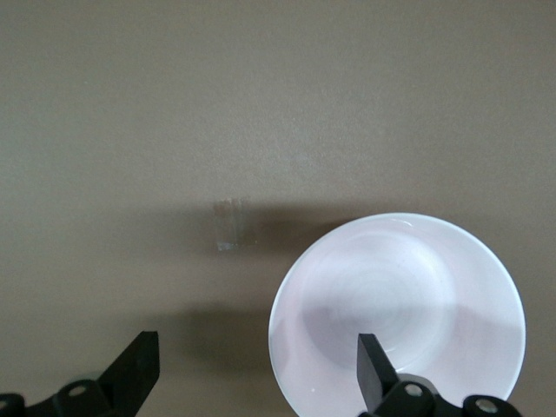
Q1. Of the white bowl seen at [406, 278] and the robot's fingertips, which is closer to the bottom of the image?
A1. the robot's fingertips

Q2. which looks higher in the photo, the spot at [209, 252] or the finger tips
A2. the spot at [209, 252]

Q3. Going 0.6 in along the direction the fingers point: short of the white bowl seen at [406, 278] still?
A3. yes

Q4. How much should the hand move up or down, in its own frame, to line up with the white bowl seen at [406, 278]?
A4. up: 0.8 in

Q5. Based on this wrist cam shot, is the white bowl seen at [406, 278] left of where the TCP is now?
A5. no

